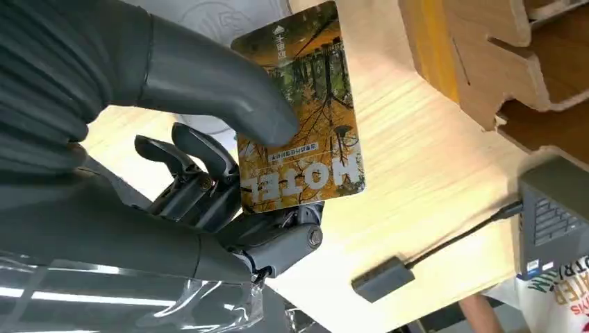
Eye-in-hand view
Along the camera's viewing axis, point (342, 204) is 30.5 cm out.
The depth of point (448, 218) is 34.4 cm.
The photo places the small dark adapter at (382, 277) at a depth of 36.9 cm.
Out of point (418, 124) and point (125, 134), closest to the camera is point (125, 134).
Of point (574, 76) and point (462, 26), the more distant from the viewpoint is point (462, 26).
